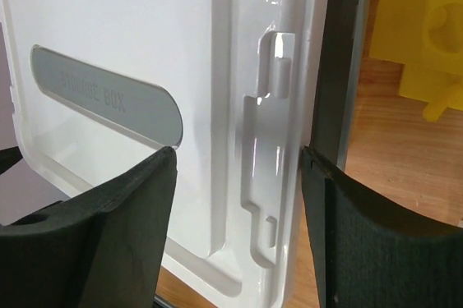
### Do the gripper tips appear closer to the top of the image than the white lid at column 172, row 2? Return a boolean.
false

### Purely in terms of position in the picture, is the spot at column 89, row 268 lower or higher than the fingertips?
lower

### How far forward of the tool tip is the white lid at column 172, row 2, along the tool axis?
2.2in

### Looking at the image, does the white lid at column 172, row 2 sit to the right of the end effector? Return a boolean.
false

